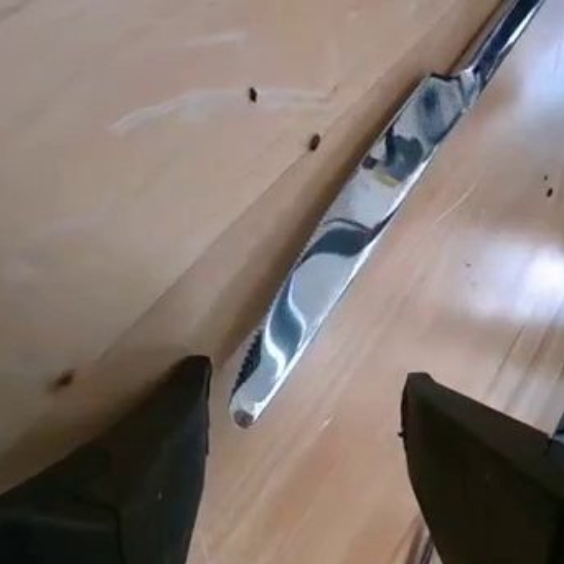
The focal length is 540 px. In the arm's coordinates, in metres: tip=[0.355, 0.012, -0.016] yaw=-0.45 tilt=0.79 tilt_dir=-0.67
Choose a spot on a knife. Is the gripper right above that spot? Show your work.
Knife: at (340, 266)
Going straight down, the gripper lands at: (267, 374)
Error right in the picture ≈ 0.022 m
Error up in the picture ≈ 0.018 m
Picture right, in the arm's axes = (cos(yaw), sin(yaw)) = (cos(-0.45), sin(-0.45)) = (0.900, -0.435)
Picture up, in the arm's axes = (-sin(yaw), cos(yaw)) = (0.435, 0.900)
Move = error right · picture right + error up · picture up = 0.022 · (0.900, -0.435) + 0.018 · (0.435, 0.900) = (0.028, 0.007) m
New position = tip + move = (0.355, 0.012) + (0.028, 0.007) = (0.383, 0.019) m
Length of the move = √(0.028² + 0.007²) = 0.029 m
Lined up (within 0.02 m)? 0.029 ≥ 0.02, so no
